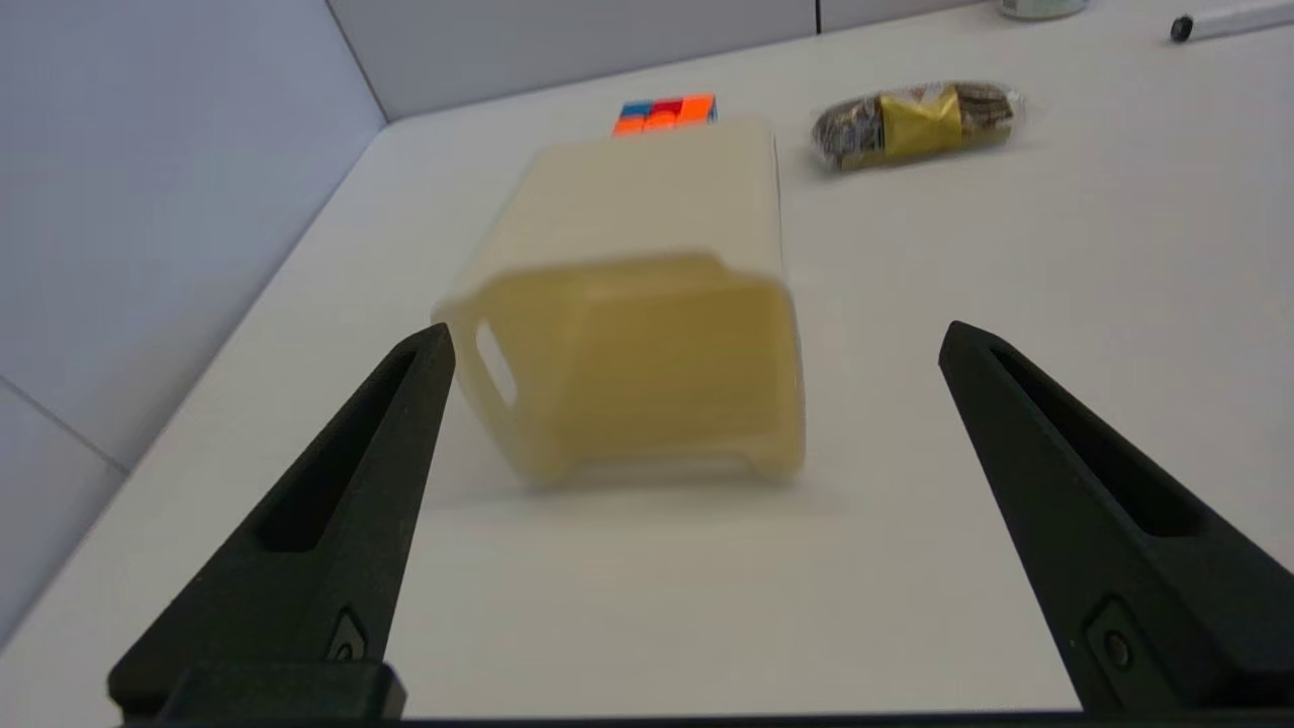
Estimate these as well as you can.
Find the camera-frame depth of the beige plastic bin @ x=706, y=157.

about 247 millimetres

